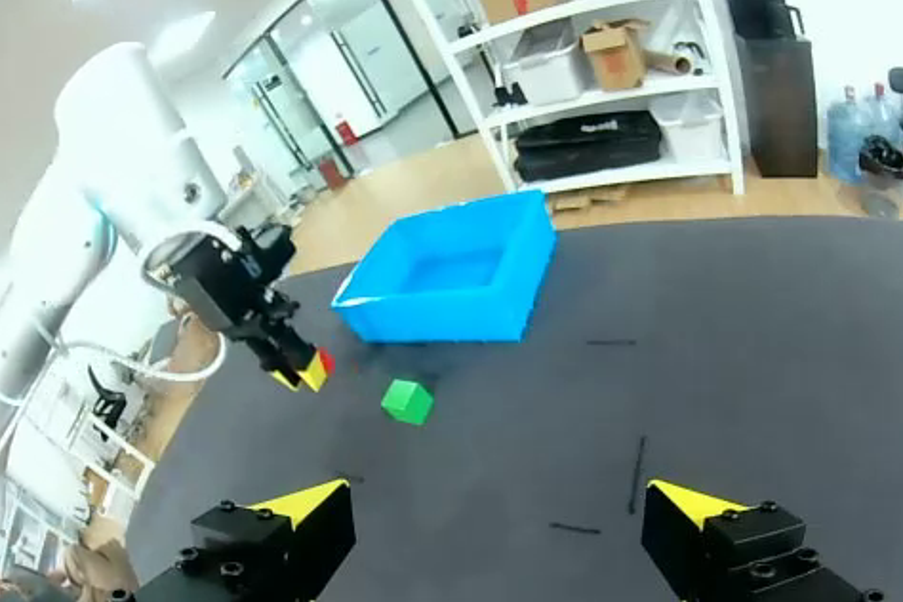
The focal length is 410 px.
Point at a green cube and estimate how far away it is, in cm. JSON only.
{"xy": [408, 401], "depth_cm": 35.5}
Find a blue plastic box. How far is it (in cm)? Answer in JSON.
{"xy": [454, 271], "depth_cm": 51.4}
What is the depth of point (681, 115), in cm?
145.9
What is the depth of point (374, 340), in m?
0.47
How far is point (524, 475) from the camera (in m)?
0.30
